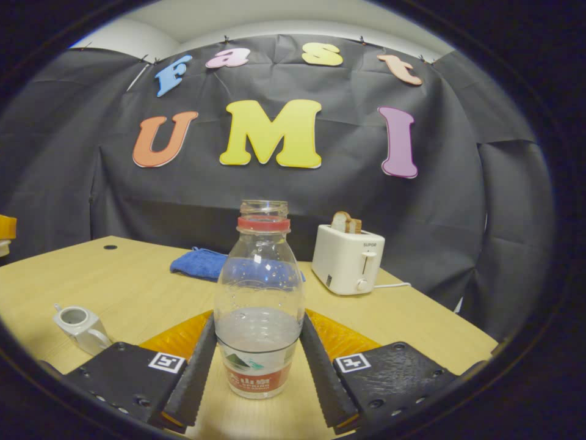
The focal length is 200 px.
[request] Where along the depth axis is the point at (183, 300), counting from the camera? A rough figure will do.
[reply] 314 mm
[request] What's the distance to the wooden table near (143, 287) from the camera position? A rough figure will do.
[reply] 328 mm
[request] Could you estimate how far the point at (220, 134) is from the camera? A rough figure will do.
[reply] 652 mm
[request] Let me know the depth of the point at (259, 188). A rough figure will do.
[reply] 655 mm
